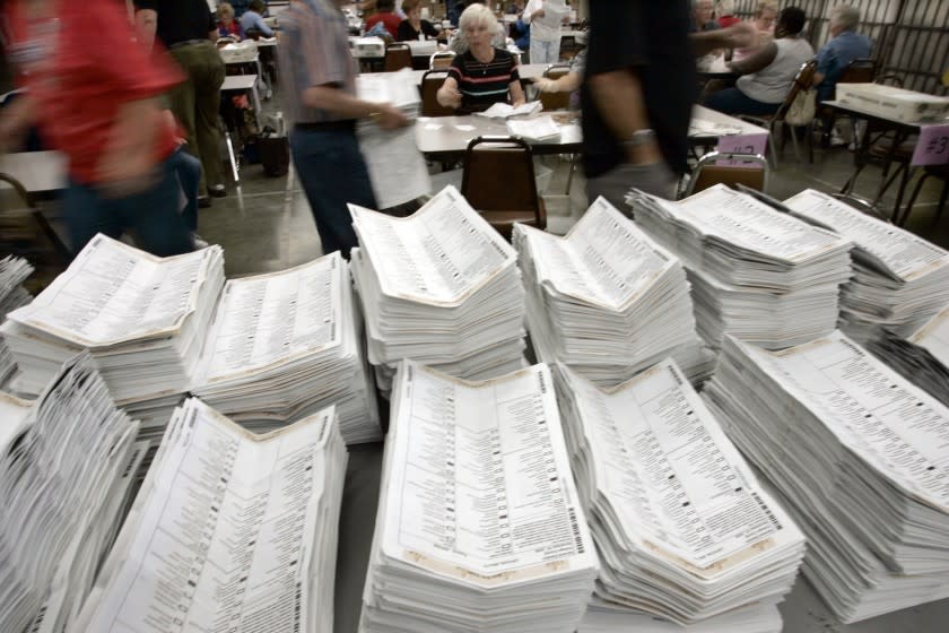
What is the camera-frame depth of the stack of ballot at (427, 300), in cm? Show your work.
Edge pixels: (446, 186), (483, 379)
True size parallel to the image plane ≈ 32.6 cm
Size in pixels = √((483 − 446)² + (379 − 186)²) = 197 px
Focal length ≈ 560 px
Depth = focal length × true size / size in pixels = 560 × 32.6 / 197 = 92.7 cm
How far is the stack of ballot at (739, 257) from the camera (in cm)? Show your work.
Edge pixels: (628, 195), (834, 329)
True size parallel to the image plane ≈ 43.6 cm
Size in pixels = √((834 − 628)² + (329 − 195)²) = 246 px
Depth = focal length × true size / size in pixels = 560 × 43.6 / 246 = 99.3 cm
